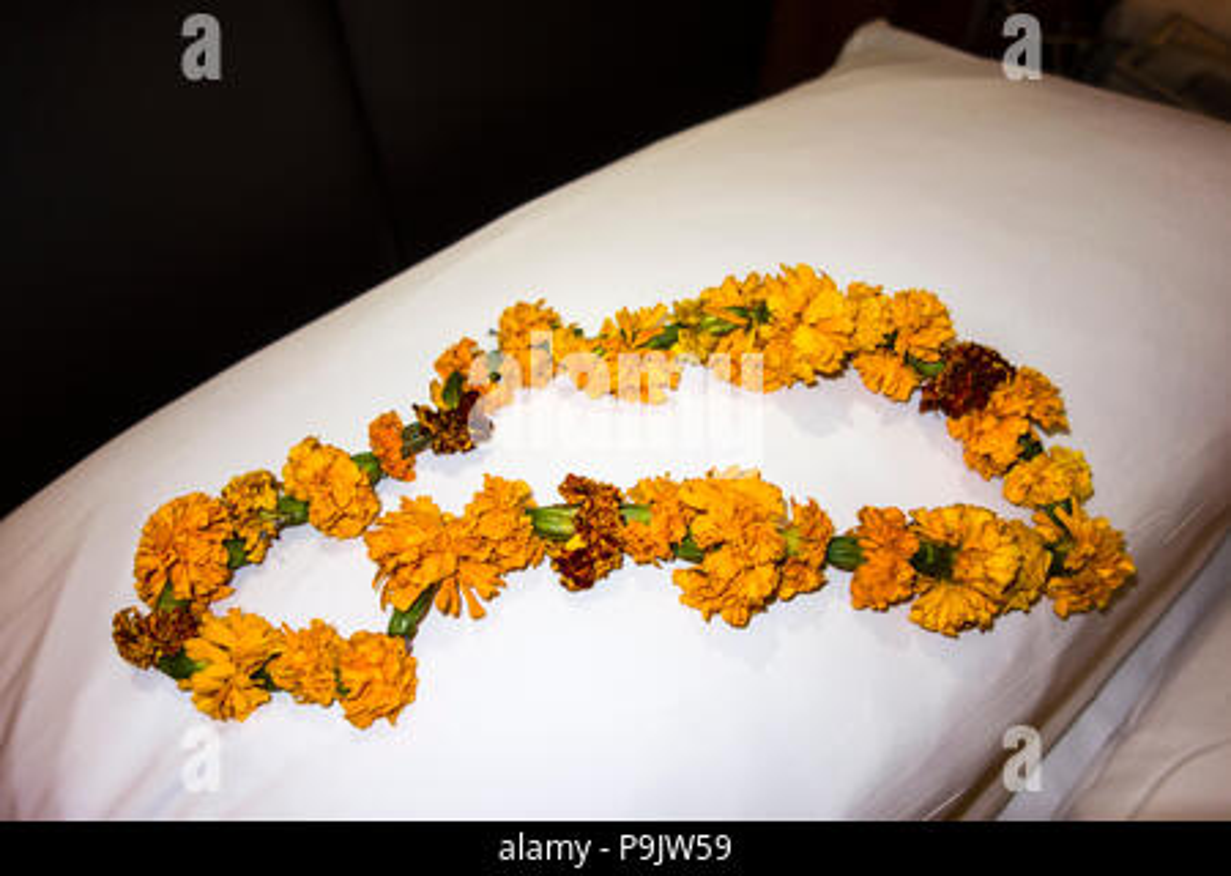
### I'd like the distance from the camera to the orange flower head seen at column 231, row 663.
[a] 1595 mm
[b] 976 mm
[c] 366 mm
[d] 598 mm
[c] 366 mm

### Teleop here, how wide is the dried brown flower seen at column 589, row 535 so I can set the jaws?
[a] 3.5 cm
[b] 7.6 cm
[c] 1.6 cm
[a] 3.5 cm

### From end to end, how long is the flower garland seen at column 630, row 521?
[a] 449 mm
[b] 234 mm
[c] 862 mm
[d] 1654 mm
[a] 449 mm

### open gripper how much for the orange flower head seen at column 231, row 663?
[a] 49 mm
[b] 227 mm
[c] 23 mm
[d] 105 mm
[a] 49 mm

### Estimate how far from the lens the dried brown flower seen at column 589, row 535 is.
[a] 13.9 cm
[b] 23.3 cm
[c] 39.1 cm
[c] 39.1 cm

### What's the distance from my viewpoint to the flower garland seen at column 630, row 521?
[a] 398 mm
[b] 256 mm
[a] 398 mm

